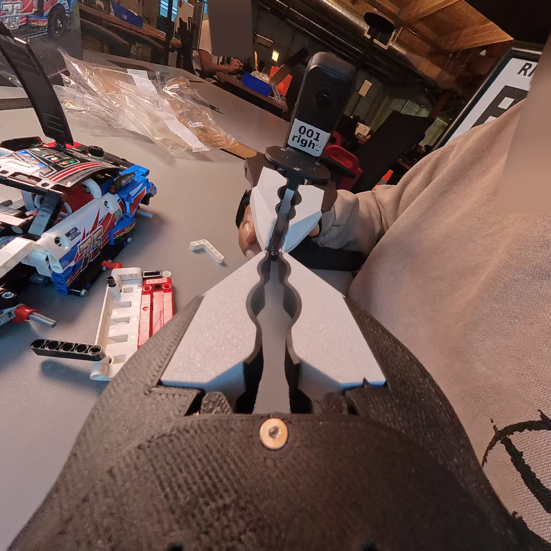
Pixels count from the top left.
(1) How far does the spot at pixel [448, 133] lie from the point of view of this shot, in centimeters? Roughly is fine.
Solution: 60 cm.
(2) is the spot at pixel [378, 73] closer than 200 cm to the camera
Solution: No.
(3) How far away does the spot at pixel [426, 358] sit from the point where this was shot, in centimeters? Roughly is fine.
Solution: 20 cm.
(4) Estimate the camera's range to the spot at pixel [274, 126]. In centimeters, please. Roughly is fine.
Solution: 109 cm.
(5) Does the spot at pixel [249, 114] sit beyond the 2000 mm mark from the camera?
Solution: No.
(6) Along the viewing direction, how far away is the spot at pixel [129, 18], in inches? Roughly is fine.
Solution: 100 in.
